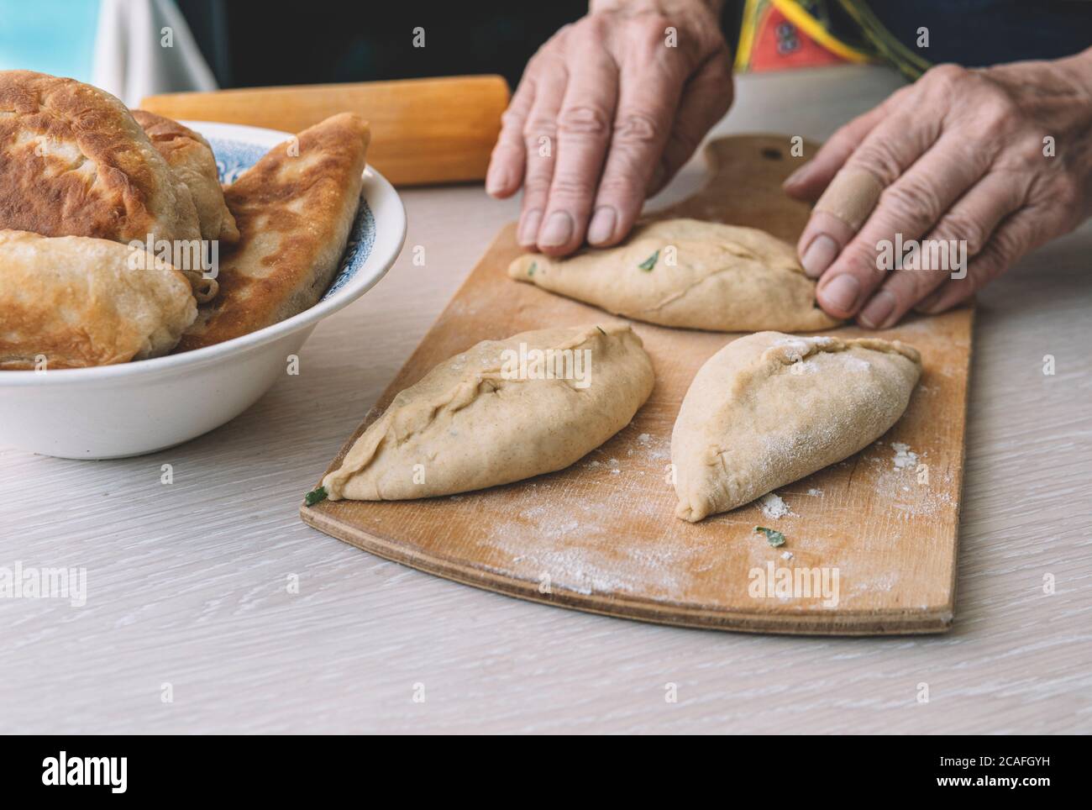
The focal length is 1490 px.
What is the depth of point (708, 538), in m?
0.549
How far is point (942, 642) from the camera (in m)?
0.519
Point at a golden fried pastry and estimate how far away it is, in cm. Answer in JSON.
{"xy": [287, 230], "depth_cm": 59.1}
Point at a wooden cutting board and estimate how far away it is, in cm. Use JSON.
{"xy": [633, 496], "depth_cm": 56.9}
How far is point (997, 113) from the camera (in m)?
0.697
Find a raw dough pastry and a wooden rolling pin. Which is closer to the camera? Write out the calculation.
Raw dough pastry: at (688, 278), depth ≈ 67.7 cm
Wooden rolling pin: at (390, 108), depth ≈ 81.8 cm
Comparison: 67.7 < 81.8
Closer: raw dough pastry
